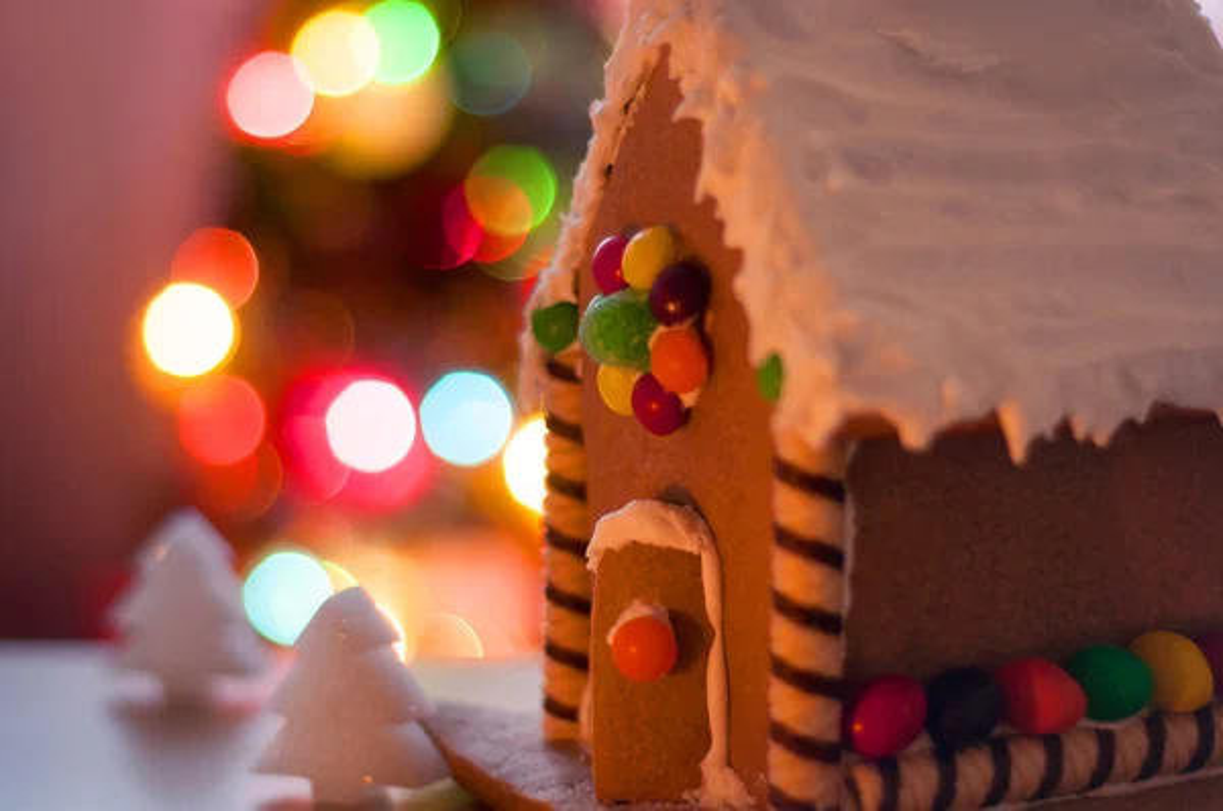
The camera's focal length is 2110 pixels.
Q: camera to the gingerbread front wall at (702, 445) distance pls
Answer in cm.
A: 35 cm
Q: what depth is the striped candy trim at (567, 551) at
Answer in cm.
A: 40 cm
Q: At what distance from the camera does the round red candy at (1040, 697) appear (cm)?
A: 34 cm
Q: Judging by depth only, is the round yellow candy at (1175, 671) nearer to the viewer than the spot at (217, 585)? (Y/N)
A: Y
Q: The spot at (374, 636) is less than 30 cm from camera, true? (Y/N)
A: N
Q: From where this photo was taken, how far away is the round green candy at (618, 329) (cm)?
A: 35 cm
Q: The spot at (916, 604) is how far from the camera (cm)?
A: 34 cm
